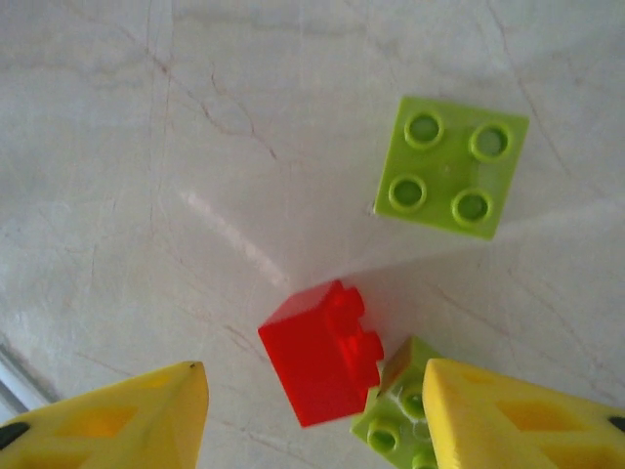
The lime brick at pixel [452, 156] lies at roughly 10 centimetres from the camera.
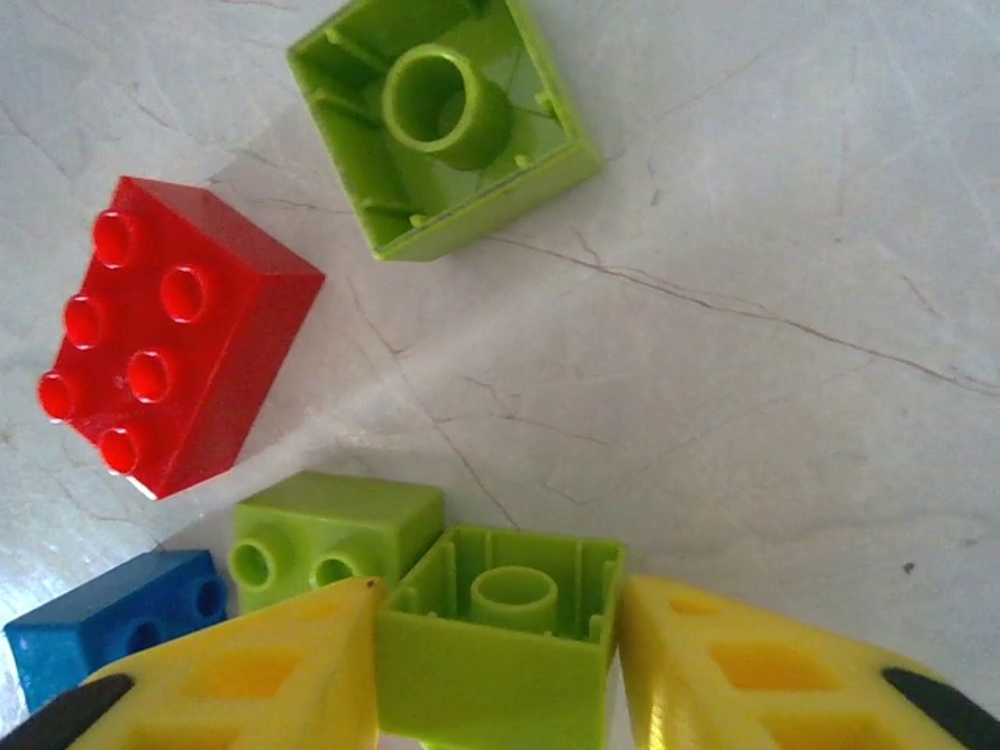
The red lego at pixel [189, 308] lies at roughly 10 centimetres from the camera.
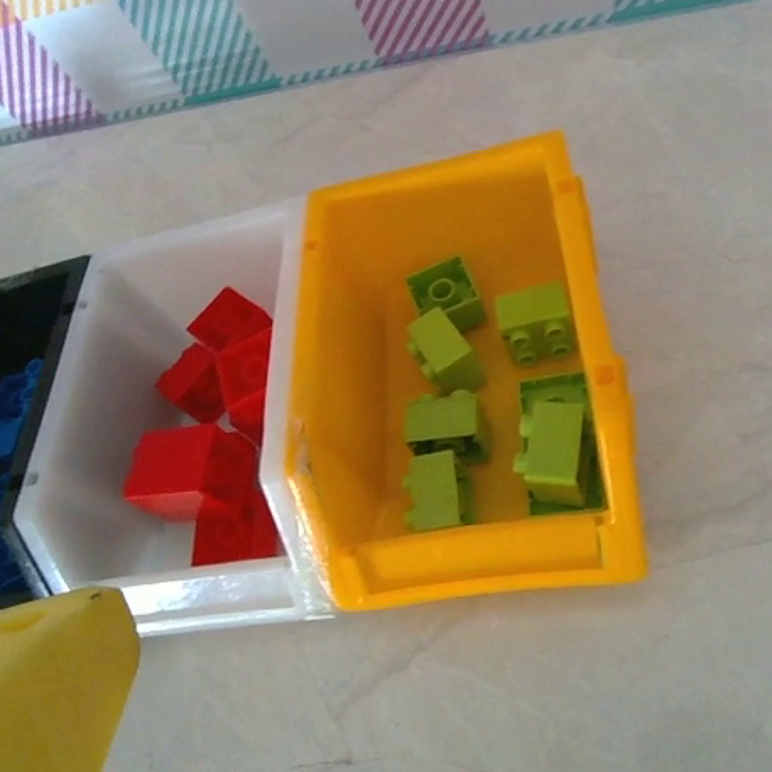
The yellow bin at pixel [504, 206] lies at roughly 30 centimetres from the camera.
